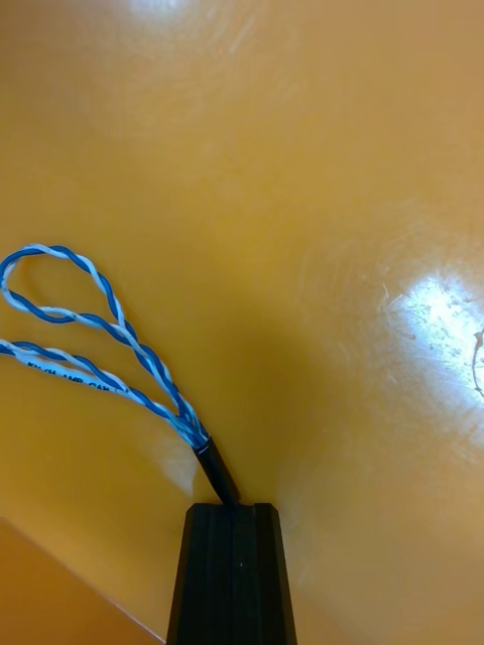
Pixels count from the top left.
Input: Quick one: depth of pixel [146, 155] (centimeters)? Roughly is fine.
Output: about 8 centimeters
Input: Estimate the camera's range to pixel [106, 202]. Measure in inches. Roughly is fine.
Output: about 3 inches
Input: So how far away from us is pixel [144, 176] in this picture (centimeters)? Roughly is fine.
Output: about 8 centimeters
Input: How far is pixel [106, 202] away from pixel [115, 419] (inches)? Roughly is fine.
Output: about 2 inches
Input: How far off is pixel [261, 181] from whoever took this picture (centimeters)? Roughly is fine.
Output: about 8 centimeters
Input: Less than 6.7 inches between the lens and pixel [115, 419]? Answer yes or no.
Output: yes
